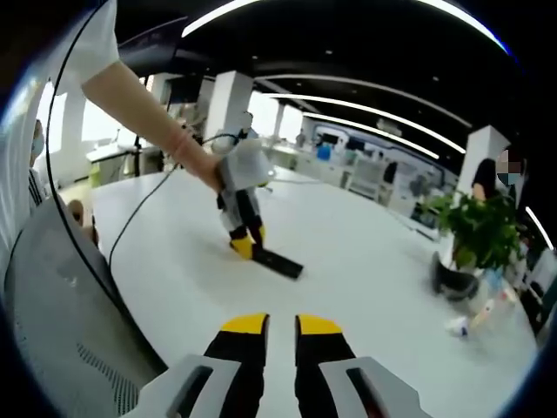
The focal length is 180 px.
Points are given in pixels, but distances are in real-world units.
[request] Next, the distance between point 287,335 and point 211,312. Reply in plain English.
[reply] The real-world distance between point 287,335 and point 211,312 is approximately 0.106 m.
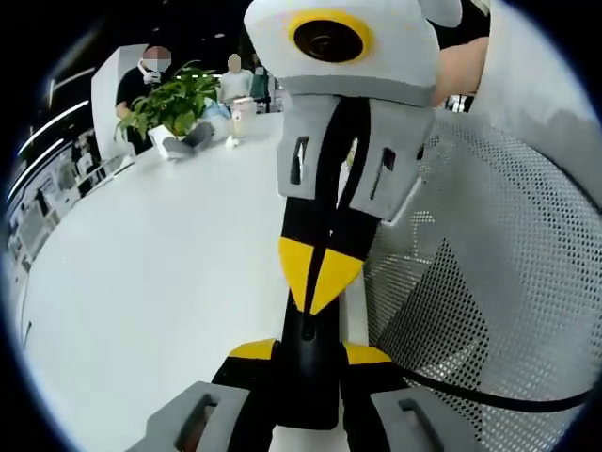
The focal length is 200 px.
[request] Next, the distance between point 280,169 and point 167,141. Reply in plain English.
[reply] The real-world distance between point 280,169 and point 167,141 is approximately 0.525 m.
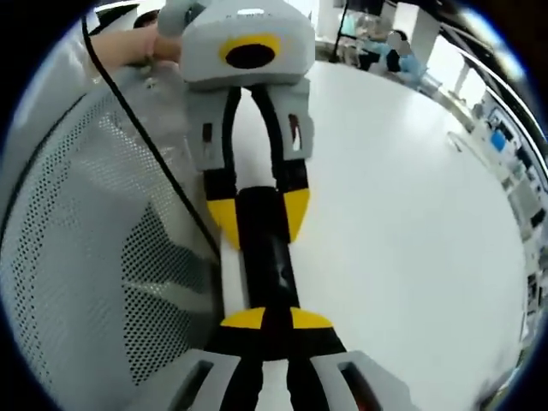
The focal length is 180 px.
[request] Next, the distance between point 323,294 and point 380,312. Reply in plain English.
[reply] The real-world distance between point 323,294 and point 380,312 is approximately 0.062 m.
